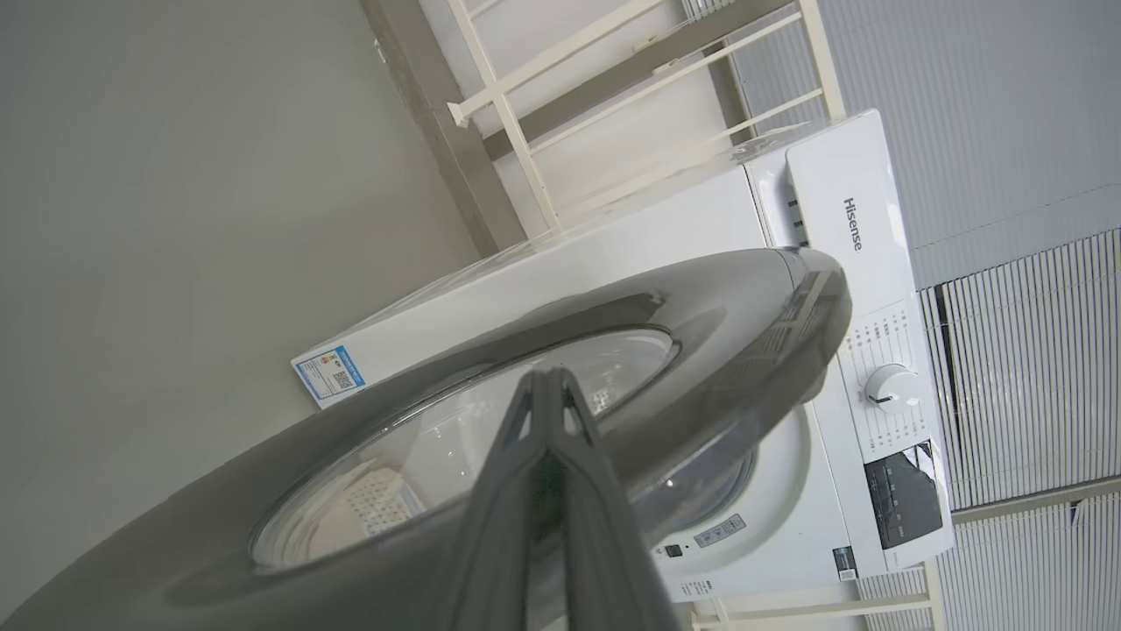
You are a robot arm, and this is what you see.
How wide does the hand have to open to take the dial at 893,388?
0.057 metres.
